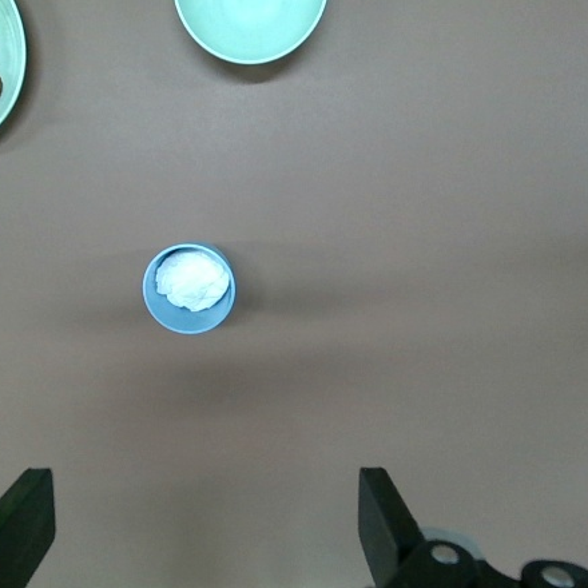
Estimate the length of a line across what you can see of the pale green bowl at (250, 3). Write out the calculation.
Physical span: about 12.8 cm
Opposite edges: (178, 11), (322, 11)
Apparent span = 322 - 178 = 144 px
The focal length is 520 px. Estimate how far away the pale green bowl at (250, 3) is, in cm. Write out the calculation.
Depth = focal length * physical span / apparent span = 520 * 12.8 / 144 = 46.2 cm
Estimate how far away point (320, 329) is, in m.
0.558
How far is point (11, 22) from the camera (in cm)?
48.6
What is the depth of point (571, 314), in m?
0.553
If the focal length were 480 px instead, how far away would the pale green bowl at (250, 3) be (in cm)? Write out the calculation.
Depth = focal length * physical span / apparent span = 480 * 12.8 / 144 = 42.7 cm
